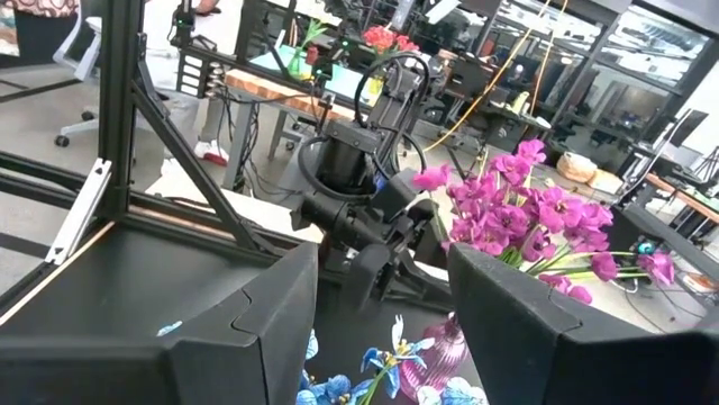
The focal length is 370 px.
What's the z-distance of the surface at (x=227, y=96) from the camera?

approx. 63.3 in

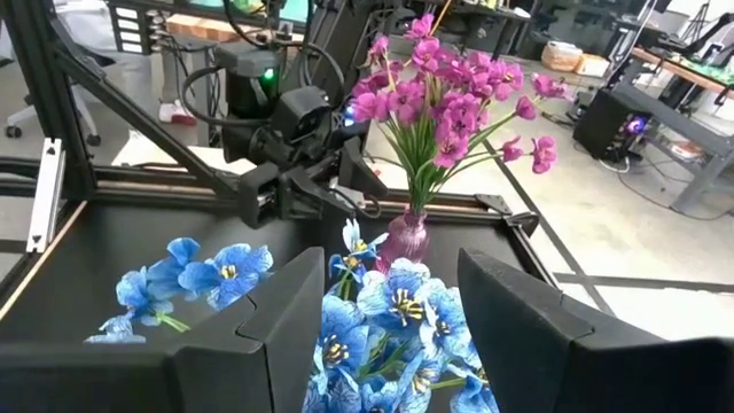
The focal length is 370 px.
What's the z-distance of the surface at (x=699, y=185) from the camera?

approx. 102.0 in

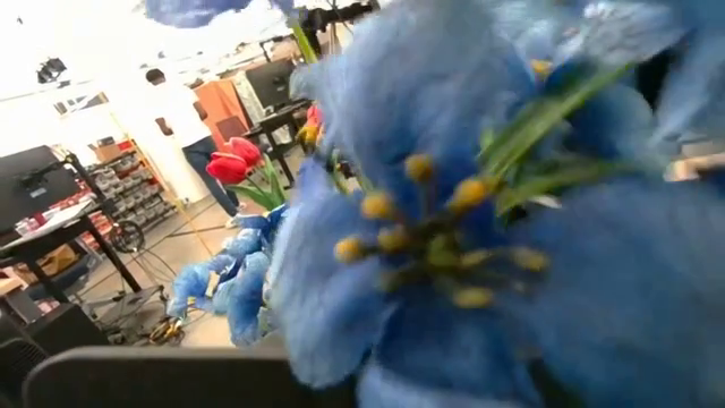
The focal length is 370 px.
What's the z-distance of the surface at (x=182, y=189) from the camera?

approx. 217.1 in

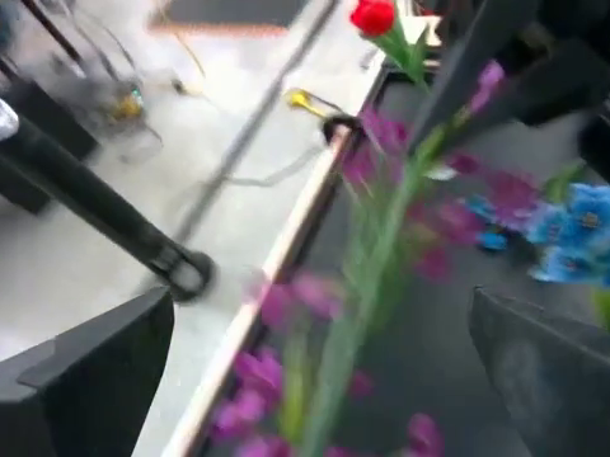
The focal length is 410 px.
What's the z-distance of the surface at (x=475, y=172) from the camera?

approx. 24.7 in

